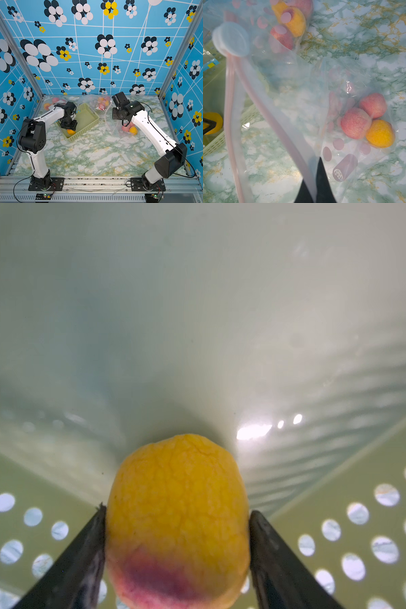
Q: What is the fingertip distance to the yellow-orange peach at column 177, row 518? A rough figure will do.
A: Around 0.02 m.
